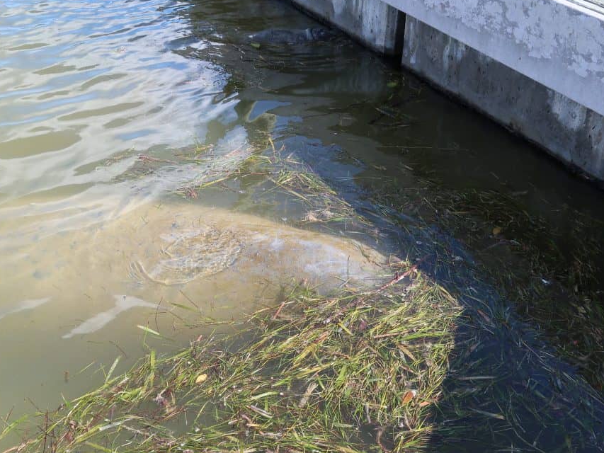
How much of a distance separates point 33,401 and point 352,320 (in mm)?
1619

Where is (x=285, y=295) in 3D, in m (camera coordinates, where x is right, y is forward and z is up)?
(-0.09, 3.33, -0.40)

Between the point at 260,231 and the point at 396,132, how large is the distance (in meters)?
2.06

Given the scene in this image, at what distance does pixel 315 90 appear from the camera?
6199mm

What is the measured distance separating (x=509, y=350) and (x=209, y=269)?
1.79 metres

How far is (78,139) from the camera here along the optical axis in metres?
5.01

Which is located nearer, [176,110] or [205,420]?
[205,420]

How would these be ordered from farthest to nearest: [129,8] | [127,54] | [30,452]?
1. [129,8]
2. [127,54]
3. [30,452]

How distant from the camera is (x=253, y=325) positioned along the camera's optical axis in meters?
3.13

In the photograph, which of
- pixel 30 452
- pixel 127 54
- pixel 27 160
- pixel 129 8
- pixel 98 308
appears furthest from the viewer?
pixel 129 8

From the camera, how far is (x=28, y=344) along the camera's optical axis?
305cm

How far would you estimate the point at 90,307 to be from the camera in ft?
10.7

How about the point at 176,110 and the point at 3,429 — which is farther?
the point at 176,110

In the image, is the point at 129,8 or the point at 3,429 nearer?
the point at 3,429

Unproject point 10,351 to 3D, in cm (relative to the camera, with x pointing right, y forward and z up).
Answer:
(-151, 301, -65)

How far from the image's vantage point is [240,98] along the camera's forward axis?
5.94 metres

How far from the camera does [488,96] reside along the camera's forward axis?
5.33 meters

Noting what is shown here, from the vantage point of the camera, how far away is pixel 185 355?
2.93m

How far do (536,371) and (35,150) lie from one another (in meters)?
4.16

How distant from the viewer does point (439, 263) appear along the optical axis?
3618 mm

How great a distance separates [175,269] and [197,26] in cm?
520

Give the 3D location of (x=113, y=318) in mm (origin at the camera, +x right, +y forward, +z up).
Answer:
(-1040, 3194, -511)

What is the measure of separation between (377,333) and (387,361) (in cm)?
19
